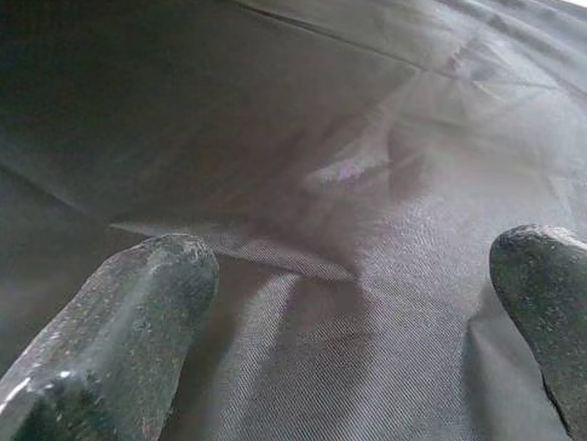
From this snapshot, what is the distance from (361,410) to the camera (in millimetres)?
103

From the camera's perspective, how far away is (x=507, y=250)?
0.09 meters

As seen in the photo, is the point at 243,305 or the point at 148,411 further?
the point at 243,305

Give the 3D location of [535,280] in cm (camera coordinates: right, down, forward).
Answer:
(4.2, 1.0, 8.4)

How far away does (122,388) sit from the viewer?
66mm

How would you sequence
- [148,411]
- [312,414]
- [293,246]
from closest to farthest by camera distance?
[148,411]
[312,414]
[293,246]

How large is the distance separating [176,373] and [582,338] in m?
0.07

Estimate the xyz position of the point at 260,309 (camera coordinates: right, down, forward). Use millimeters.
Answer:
(-8, 22, 122)

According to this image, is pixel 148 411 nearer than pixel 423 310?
Yes

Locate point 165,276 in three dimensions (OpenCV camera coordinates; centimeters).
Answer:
(-2.0, 0.9, 8.0)

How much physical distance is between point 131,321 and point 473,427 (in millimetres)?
74

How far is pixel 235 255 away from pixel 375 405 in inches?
2.29

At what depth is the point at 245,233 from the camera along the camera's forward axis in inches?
5.78

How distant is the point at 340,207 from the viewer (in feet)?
0.49

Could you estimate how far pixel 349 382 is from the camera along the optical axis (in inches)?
4.22

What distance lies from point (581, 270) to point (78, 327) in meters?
0.07

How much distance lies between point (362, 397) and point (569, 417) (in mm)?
41

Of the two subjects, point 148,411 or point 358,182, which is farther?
point 358,182

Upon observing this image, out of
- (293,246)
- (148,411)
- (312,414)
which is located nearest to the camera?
(148,411)

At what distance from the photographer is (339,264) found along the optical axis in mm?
134

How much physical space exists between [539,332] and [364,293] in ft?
0.16

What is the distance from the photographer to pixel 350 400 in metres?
0.10

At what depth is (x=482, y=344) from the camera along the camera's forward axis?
0.374 ft
